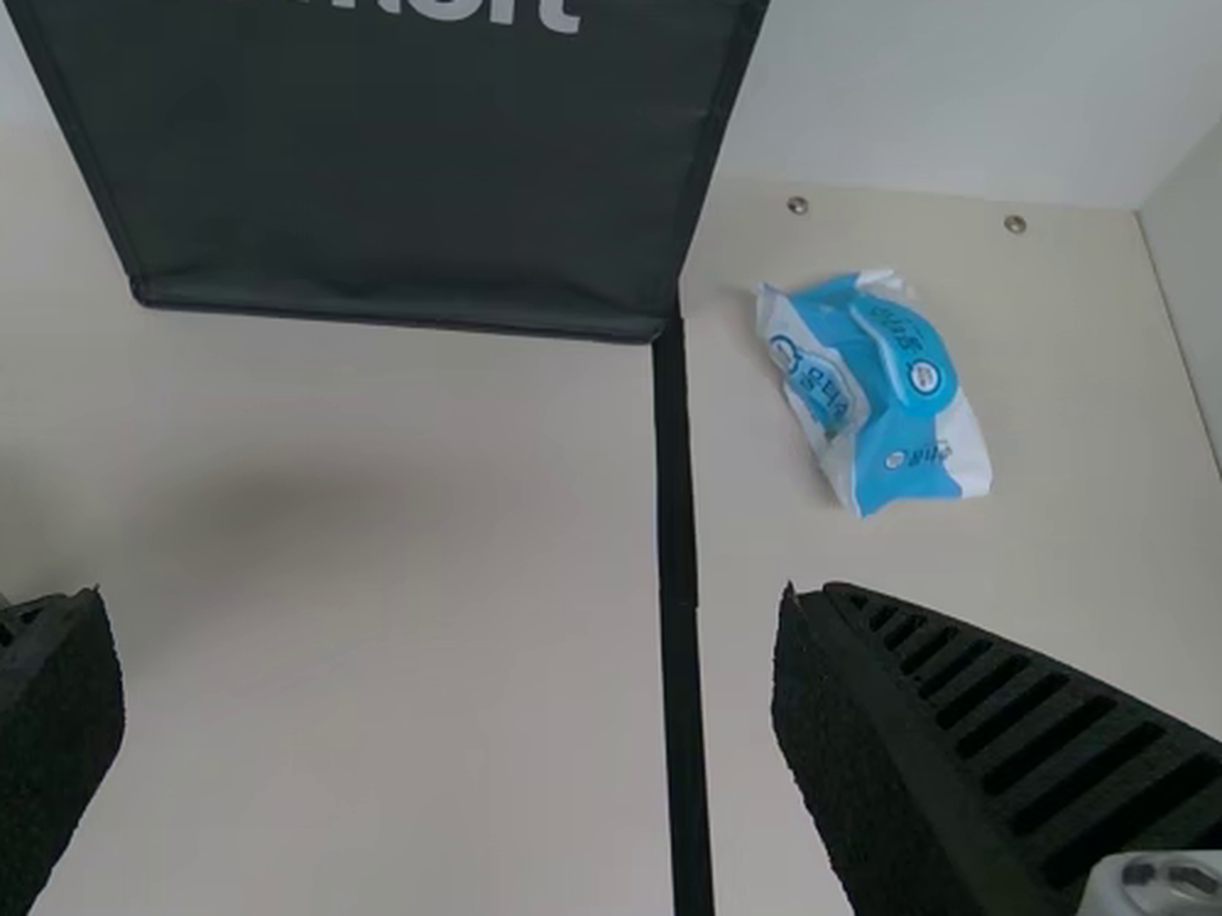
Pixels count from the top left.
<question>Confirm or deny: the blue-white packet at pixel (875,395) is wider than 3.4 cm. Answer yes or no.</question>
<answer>yes</answer>
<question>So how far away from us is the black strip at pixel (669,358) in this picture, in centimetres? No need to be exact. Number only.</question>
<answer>53</answer>
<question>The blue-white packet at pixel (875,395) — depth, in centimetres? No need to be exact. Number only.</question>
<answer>46</answer>
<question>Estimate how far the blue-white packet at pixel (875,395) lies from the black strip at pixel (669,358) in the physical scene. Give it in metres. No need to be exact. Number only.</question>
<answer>0.12</answer>
